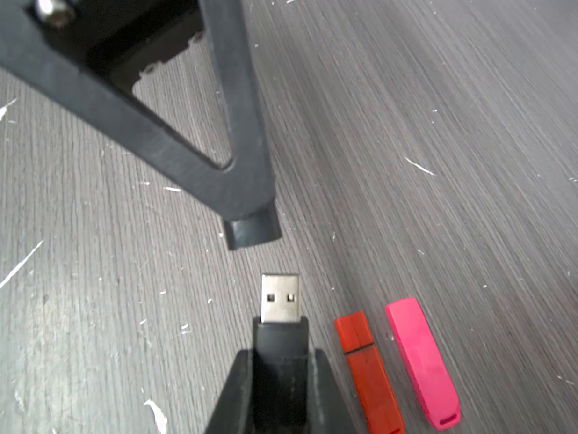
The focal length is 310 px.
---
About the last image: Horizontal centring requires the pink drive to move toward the left.
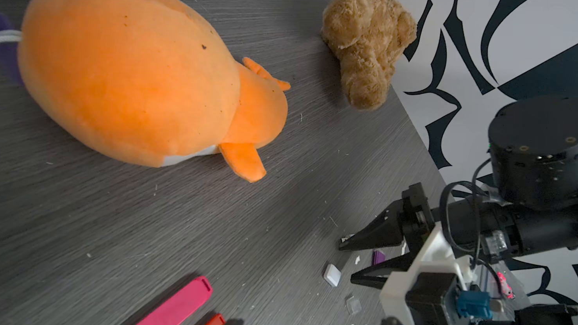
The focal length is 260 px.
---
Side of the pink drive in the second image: left.
